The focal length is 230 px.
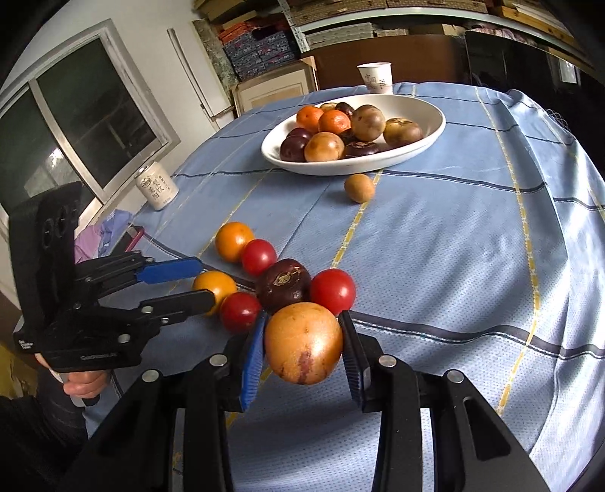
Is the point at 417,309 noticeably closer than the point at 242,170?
Yes

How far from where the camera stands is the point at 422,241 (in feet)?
0.545

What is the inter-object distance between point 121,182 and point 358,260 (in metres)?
1.465

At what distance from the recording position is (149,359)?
0.567 ft

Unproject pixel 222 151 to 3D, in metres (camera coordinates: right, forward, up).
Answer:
(-0.182, 0.461, 0.239)

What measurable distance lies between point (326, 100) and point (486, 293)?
1.862ft

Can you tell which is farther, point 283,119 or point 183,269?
point 283,119

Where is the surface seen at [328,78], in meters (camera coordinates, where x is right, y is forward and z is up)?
(0.142, 1.050, 1.045)

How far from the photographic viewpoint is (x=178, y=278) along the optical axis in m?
0.183

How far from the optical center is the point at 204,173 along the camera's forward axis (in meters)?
0.414

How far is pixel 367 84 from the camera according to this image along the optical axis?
38.6 cm

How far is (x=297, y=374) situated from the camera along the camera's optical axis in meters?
0.091

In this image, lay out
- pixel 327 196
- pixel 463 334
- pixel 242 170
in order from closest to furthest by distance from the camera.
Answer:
pixel 463 334 < pixel 327 196 < pixel 242 170

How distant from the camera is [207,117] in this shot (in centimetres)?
129.6

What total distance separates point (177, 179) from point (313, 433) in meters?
0.542

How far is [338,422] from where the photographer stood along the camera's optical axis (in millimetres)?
106

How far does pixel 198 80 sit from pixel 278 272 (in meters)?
1.689
